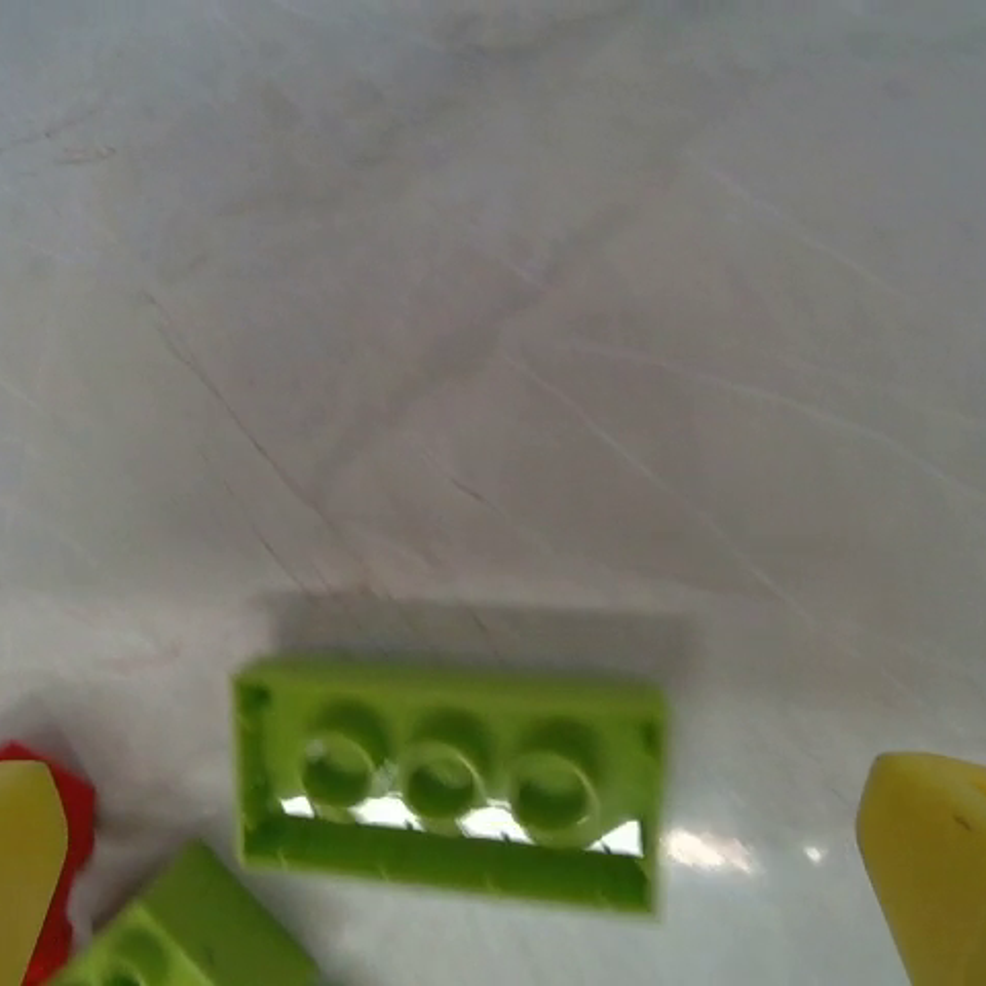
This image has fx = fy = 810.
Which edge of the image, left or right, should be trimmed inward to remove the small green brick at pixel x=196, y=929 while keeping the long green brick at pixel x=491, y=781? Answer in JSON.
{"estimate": "left"}
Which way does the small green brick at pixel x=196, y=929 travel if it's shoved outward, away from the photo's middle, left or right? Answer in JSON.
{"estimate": "left"}
